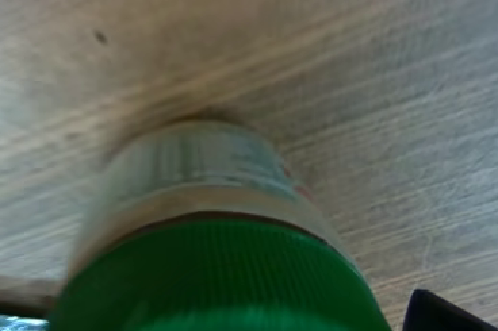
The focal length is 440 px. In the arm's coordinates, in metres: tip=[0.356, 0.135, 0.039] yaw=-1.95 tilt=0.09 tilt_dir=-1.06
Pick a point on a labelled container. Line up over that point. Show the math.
Labelled container: at (217, 304)
Where the gripper would land: (184, 201)
Offset right in the image: about 0.002 m
Offset up in the image: about 0.025 m (measured in the arm's xy plane; from this camera angle, the point appears below the landing spot)
Image right, in the arm's axes = (cos(yaw), sin(yaw)) = (cos(-1.95), sin(-1.95)) = (-0.370, -0.929)
Image up, in the arm's axes = (-sin(yaw), cos(yaw)) = (0.929, -0.370)
Move = offset right * image right + offset up * image up = 0.002 * (-0.370, -0.929) + 0.025 * (0.929, -0.370) = (0.022, -0.011) m
New position = tip + move = (0.356, 0.135) + (0.022, -0.011) = (0.378, 0.124) m
Length of the move = sqrt(0.022^2 + (-0.011)^2) = 0.025 m
Lined up already (within 0.02 m)? 0.025 >= 0.02, so no
